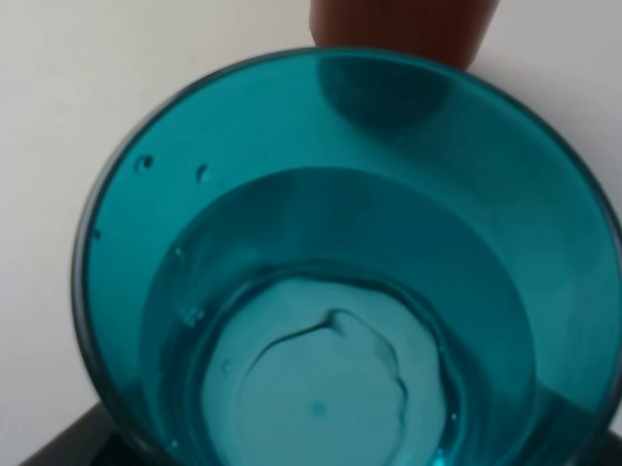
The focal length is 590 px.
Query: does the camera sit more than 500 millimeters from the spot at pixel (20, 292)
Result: No.
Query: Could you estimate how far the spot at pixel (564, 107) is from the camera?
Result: Approximately 29 centimeters.
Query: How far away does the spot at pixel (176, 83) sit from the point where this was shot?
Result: I'd say 28 centimeters.
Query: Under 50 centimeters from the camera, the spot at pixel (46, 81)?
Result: Yes.
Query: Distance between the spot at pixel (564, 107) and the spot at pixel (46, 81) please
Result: Around 24 centimeters.
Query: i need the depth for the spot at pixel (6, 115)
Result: About 26 centimeters.
